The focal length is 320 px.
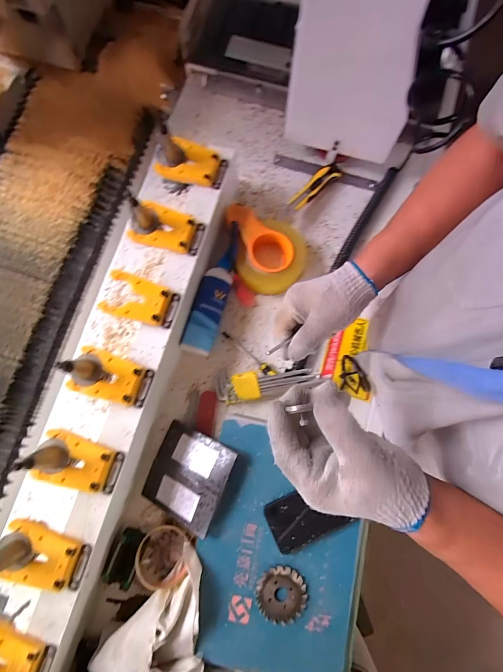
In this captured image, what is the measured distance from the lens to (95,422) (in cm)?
57.6

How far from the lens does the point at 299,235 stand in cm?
62.2

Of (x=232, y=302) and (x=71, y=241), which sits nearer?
(x=232, y=302)

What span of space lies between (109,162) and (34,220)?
23.4 cm

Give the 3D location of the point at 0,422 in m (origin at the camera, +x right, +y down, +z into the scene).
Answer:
(-0.562, 0.195, 0.725)

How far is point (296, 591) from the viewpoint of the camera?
486 mm

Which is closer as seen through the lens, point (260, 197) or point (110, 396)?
point (110, 396)

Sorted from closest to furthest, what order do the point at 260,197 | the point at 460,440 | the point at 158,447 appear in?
the point at 460,440 < the point at 158,447 < the point at 260,197

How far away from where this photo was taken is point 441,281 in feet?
0.999

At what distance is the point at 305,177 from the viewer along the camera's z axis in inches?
26.18

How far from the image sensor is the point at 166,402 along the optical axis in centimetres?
57.5

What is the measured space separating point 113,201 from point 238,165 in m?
0.377

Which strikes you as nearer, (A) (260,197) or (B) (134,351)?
(B) (134,351)

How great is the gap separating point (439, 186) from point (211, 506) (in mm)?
532

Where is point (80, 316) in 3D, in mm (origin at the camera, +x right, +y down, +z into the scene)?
(-443, -50, 838)

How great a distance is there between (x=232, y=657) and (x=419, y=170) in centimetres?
90.0

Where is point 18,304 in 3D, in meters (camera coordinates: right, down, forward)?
(-0.556, -0.076, 0.772)

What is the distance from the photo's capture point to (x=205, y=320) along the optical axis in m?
0.557

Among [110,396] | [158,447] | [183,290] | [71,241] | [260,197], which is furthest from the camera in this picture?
[71,241]

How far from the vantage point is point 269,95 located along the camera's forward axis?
2.297ft

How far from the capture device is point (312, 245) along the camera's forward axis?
2.107 ft

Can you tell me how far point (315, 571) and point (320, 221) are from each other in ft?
2.014

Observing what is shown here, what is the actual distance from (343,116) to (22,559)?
83.8cm
